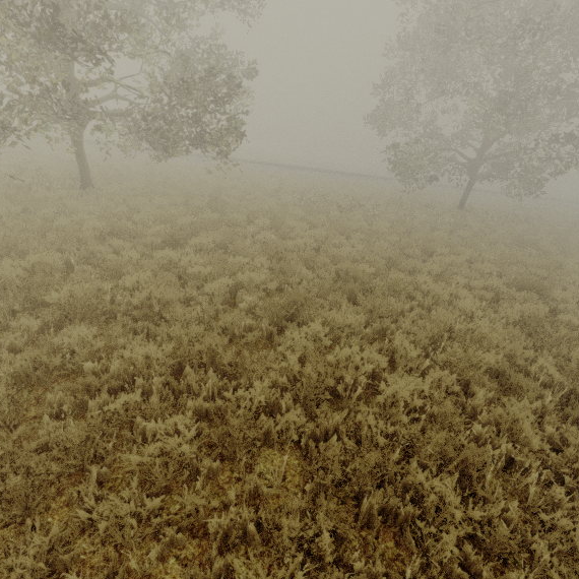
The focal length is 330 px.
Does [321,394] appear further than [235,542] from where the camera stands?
Yes

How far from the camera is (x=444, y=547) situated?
2.87m

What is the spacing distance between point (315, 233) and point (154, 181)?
32.2 feet

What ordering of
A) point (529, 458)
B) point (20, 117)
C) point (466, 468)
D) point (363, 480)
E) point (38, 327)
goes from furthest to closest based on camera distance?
point (20, 117)
point (38, 327)
point (529, 458)
point (466, 468)
point (363, 480)

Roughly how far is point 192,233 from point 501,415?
8867 mm

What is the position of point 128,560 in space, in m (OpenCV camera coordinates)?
(-1.26, 2.12, 2.61)

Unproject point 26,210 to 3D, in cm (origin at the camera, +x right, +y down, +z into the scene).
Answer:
(-806, -244, 1016)

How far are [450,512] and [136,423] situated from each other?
341 centimetres

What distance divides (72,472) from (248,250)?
6.78m

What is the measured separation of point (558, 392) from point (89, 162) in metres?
23.9

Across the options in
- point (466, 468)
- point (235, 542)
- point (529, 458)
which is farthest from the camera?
point (529, 458)

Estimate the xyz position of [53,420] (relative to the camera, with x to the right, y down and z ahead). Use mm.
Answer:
(-2531, 1397, 3579)

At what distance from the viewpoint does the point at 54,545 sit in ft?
9.19

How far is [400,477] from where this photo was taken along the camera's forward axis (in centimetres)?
346

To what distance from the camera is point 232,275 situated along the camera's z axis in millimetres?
7744

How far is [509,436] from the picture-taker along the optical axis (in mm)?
4309

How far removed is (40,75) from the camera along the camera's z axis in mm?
7807

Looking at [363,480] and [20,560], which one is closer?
[20,560]

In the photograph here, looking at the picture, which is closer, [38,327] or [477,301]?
[38,327]

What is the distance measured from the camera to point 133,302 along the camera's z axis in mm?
5544

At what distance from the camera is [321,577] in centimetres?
255

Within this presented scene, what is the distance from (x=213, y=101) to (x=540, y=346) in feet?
40.3

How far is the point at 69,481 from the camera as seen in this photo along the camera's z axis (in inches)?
131
